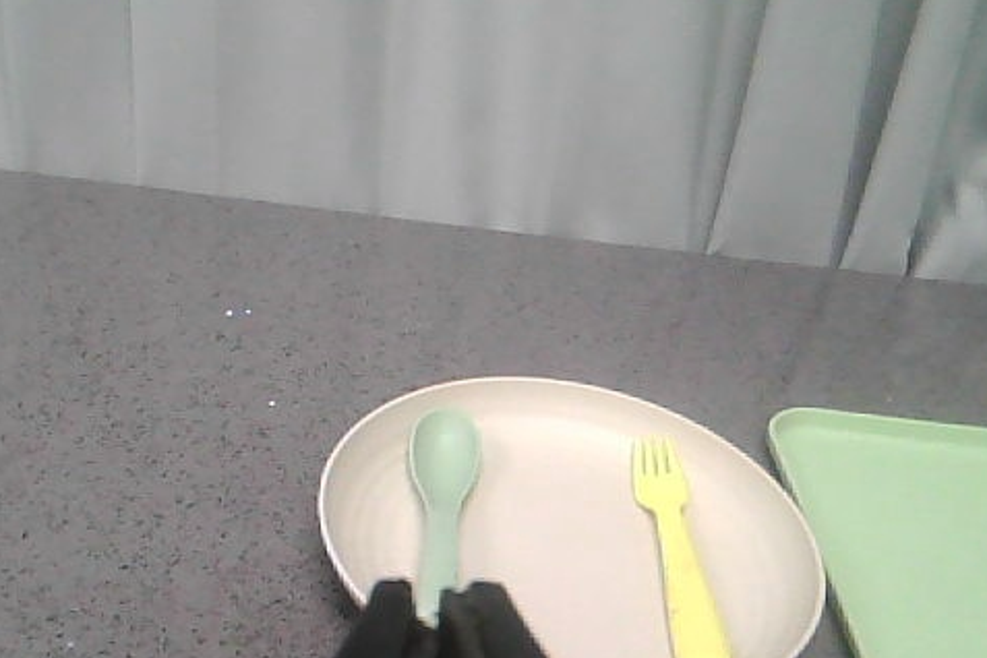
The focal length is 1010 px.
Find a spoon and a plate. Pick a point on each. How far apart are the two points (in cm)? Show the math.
Spoon: at (443, 441), depth ≈ 50.3 cm
Plate: at (555, 528), depth ≈ 48.7 cm
Offset across the image ≈ 6.8 cm
Depth offset = 50.3 - 48.7 = 1.6 cm
Distance = sqrt(offset across the image^2 + depth offset^2) = sqrt(6.8^2 + 1.6^2) = 7.0 cm
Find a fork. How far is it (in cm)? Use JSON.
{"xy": [702, 652], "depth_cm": 41.7}
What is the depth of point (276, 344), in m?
0.60
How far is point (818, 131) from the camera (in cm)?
73.9
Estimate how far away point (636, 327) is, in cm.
67.5
